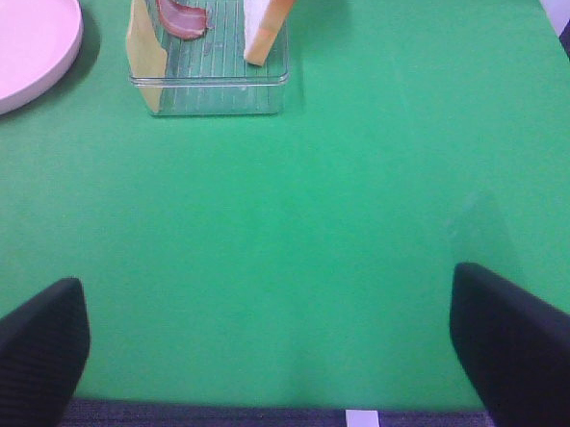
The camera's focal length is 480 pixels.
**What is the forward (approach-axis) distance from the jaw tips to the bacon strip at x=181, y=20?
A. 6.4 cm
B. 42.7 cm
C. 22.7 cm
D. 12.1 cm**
B. 42.7 cm

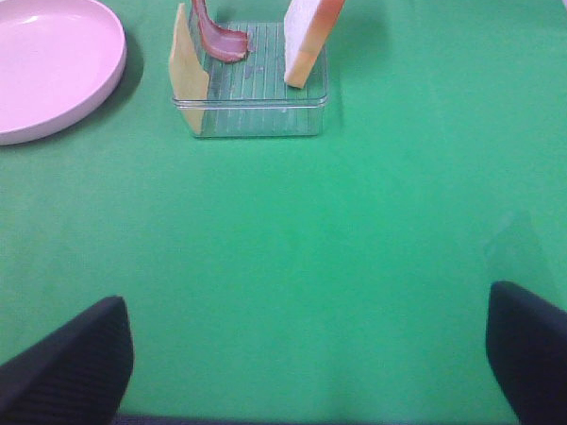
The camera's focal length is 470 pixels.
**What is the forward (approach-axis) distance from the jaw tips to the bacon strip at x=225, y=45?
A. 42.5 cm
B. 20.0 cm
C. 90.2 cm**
A. 42.5 cm

